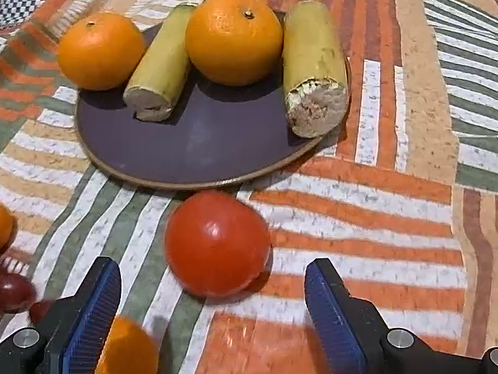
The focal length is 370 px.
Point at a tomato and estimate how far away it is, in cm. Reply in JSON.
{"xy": [215, 240], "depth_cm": 14.4}
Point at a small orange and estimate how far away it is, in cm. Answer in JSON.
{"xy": [103, 49], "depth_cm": 22.9}
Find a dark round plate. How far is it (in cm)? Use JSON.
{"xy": [222, 135], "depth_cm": 22.7}
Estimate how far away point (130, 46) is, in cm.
23.8
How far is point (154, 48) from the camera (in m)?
0.246
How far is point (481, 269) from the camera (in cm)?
14.0
